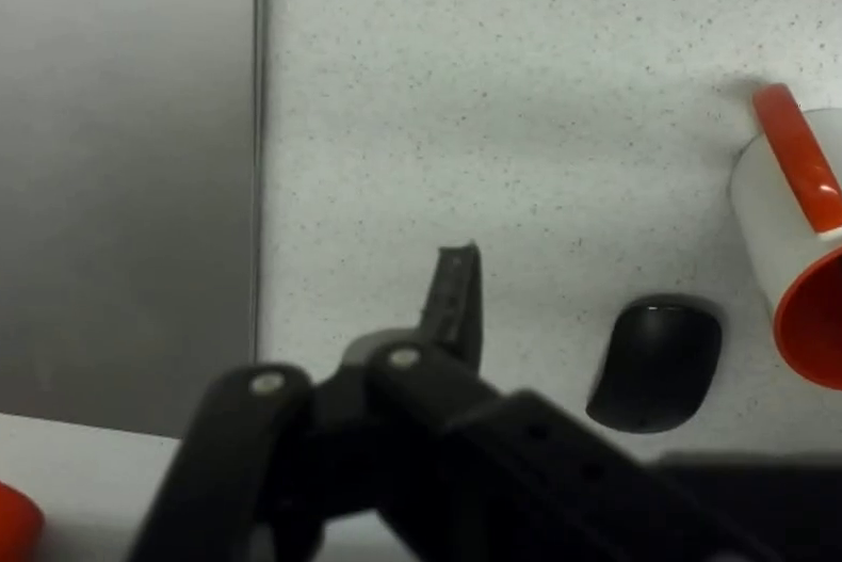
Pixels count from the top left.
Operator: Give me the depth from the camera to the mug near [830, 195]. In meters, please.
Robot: 0.294
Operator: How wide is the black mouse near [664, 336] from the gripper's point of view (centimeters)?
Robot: 6.2
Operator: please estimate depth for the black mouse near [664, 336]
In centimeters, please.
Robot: 42.6
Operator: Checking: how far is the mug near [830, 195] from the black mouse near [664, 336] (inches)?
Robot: 6.3
